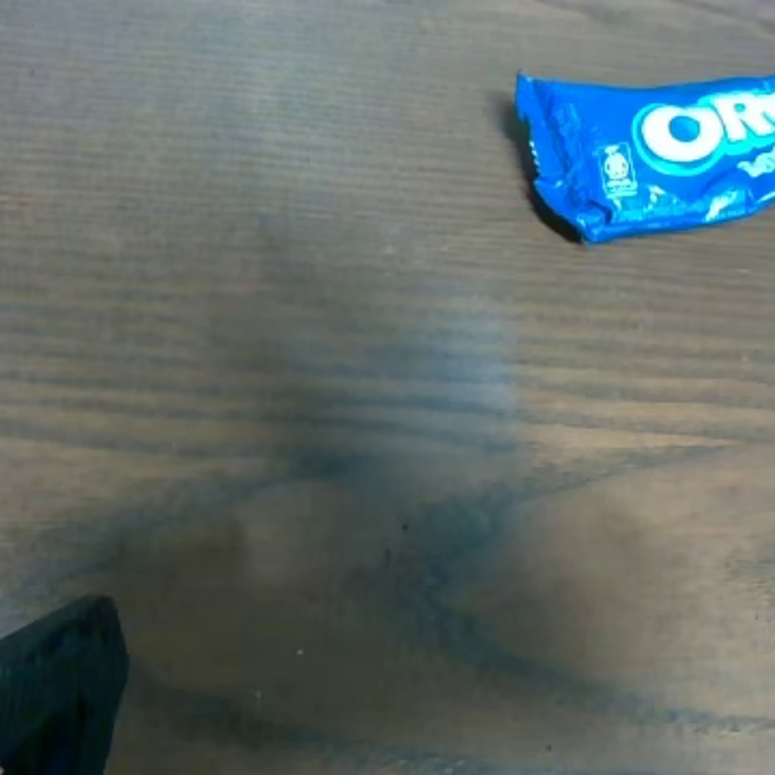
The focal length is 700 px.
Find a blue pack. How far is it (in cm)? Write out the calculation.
Location: (659, 158)
Opposite edges: (692, 227), (693, 85)
Span in the image = √((693 − 692)² + (227 − 85)²) = 142 px
True span ≈ 4.7 cm
Depth = focal length × true span ÷ span in the image = 700 × 4.7 ÷ 142 = 23.2 cm
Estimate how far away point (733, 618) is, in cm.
18.3
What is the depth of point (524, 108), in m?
0.220
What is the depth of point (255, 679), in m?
0.158
